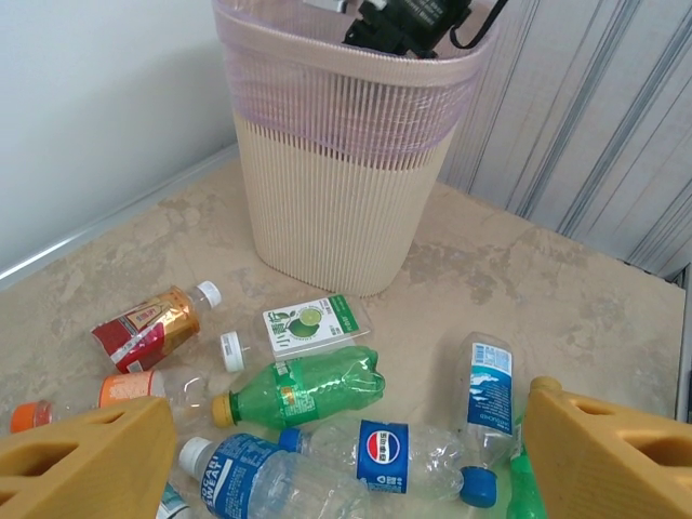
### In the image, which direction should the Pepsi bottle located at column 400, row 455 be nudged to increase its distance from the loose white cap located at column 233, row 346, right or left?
Right

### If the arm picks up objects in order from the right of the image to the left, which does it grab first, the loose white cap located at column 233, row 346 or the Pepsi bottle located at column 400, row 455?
The Pepsi bottle

